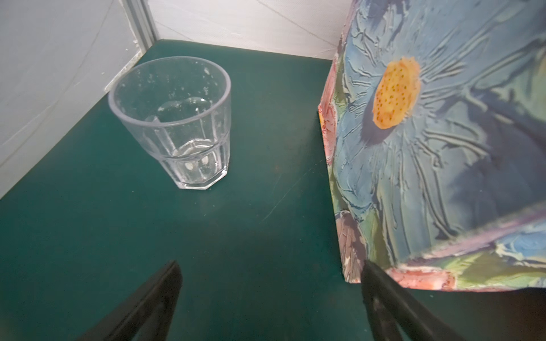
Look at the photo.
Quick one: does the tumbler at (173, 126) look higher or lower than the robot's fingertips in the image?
higher
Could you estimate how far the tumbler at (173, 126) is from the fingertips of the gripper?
101 millimeters
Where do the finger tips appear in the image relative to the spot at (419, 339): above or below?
above
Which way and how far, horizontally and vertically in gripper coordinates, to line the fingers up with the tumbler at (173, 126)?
left 63 millimeters, up 52 millimeters
